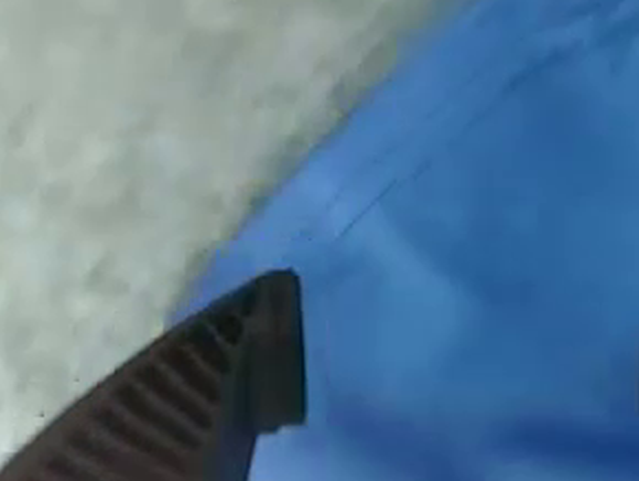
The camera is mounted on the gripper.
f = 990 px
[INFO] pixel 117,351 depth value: 22.4 centimetres
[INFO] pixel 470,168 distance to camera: 19.4 centimetres
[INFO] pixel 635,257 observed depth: 19.7 centimetres
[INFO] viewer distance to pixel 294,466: 21.8 centimetres
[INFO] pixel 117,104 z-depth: 20.3 centimetres
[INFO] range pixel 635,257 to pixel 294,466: 8.4 centimetres
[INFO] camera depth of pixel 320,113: 20.1 centimetres
